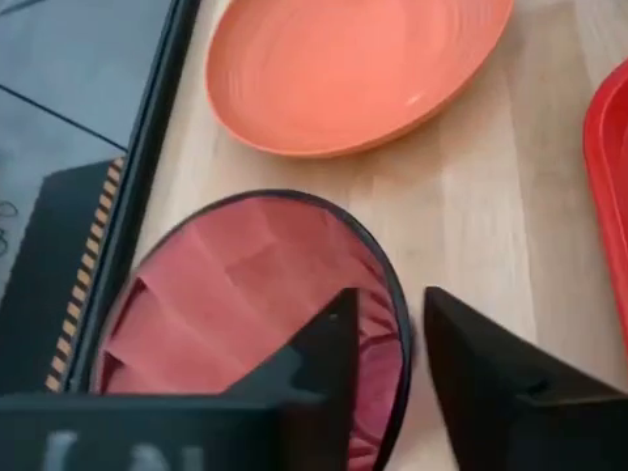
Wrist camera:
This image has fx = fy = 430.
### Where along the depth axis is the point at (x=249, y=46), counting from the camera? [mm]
Approximately 382 mm

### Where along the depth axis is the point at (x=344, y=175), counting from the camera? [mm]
Approximately 307 mm

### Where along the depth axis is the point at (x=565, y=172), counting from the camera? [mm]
Approximately 238 mm

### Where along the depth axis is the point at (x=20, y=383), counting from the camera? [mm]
Approximately 1722 mm

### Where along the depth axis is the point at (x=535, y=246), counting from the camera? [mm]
Approximately 230 mm

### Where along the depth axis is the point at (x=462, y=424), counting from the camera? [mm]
Approximately 77 mm

